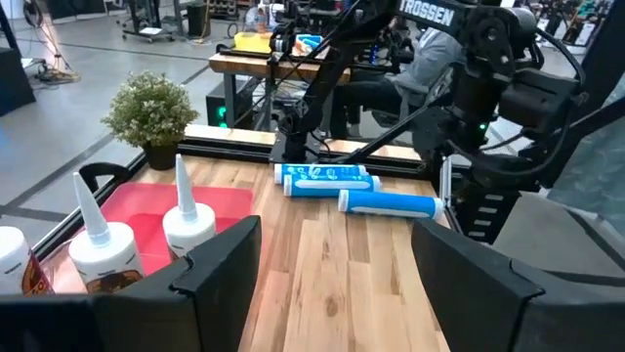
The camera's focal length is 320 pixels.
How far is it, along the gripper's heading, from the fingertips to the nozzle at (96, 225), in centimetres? roughly 13.5 centimetres
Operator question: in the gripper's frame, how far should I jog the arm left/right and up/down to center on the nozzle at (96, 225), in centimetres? 19.3 centimetres to the left, 7.0 centimetres down
